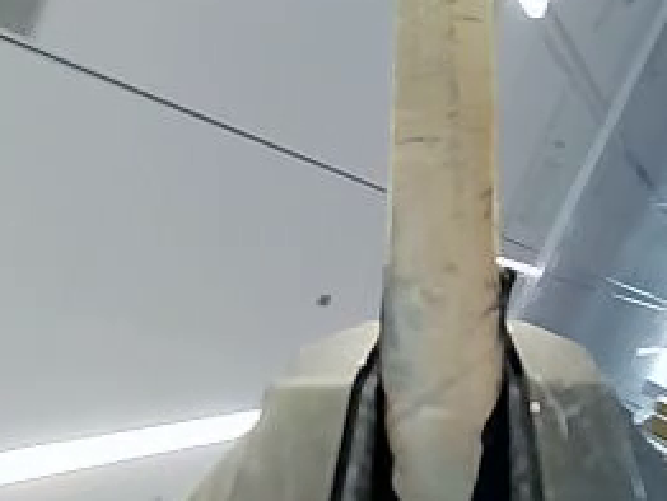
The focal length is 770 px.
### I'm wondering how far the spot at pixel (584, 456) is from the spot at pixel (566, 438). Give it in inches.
0.1 in

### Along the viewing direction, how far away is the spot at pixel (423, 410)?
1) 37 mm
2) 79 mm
2

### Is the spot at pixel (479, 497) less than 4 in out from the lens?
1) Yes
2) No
1

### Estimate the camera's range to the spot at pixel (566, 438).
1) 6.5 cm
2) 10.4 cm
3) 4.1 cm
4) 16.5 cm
1

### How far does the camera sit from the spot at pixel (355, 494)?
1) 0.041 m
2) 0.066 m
2

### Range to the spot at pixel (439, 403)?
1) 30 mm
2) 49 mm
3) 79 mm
3

